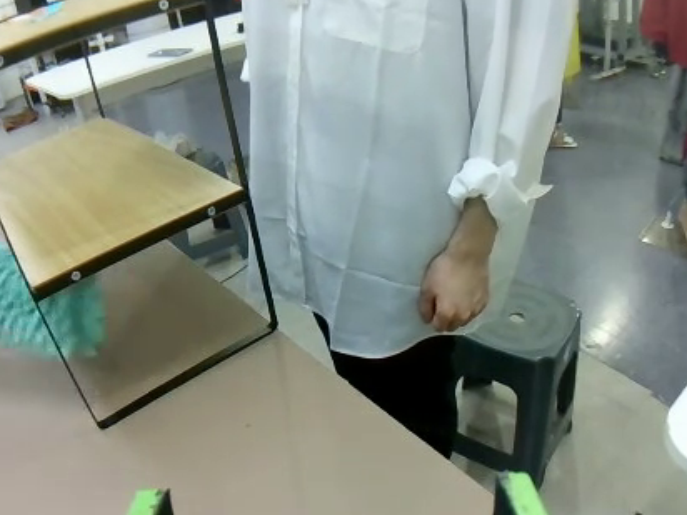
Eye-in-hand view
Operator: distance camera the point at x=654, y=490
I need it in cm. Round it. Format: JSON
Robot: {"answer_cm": 125}
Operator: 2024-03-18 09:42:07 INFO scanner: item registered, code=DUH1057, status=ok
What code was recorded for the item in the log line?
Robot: The recorded code was DUH1057.
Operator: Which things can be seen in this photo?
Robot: In view are a person in a shirt, a stool, a shelf unit with a metal frame, a fluffy item, a table surface and green-tipped gripper fingers.
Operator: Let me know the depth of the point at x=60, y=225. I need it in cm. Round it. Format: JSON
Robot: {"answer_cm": 51}
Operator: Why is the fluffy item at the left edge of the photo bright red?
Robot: It isn't red; the fluffy item at the left edge is teal.
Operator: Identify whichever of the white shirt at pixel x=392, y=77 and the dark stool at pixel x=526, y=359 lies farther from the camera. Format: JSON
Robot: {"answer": "dark stool"}
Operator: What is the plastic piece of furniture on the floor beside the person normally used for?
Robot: It is a stool, normally used for sitting on.
